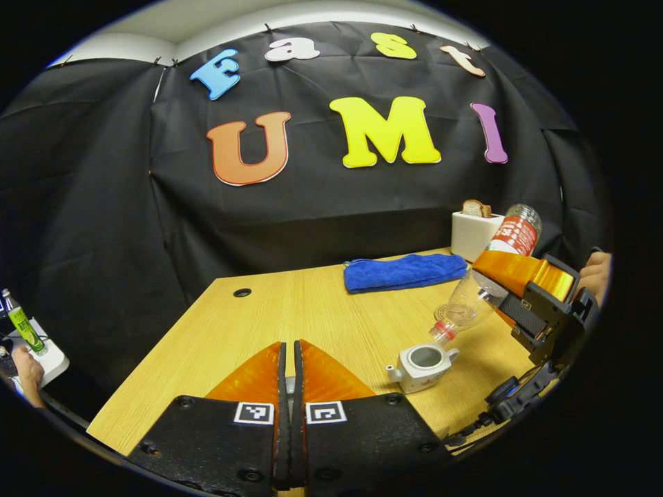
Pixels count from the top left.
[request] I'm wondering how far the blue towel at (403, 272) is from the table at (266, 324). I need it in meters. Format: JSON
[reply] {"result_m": 0.358}
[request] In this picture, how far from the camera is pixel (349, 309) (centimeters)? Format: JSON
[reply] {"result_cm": 44.5}
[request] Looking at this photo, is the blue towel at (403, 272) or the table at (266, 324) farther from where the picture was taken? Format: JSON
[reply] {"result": "blue towel"}
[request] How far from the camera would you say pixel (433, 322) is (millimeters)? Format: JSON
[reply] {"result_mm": 361}
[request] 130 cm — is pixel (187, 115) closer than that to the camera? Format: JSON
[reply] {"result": true}
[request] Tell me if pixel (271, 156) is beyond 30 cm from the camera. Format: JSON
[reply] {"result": true}
